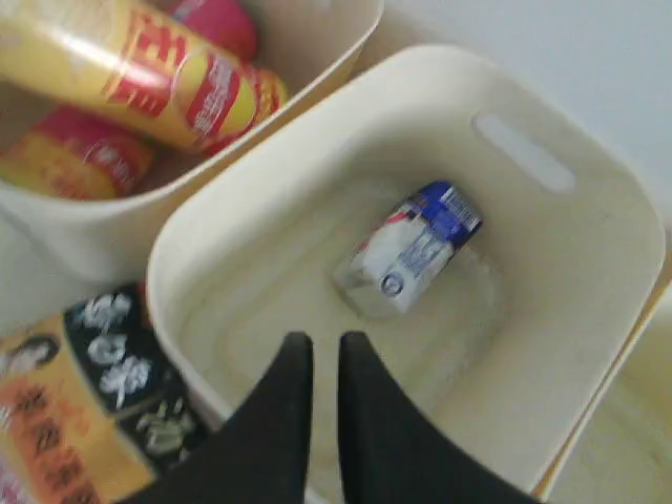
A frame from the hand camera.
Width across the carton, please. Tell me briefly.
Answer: Close to 47 millimeters.
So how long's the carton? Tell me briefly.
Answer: Around 108 millimeters long.
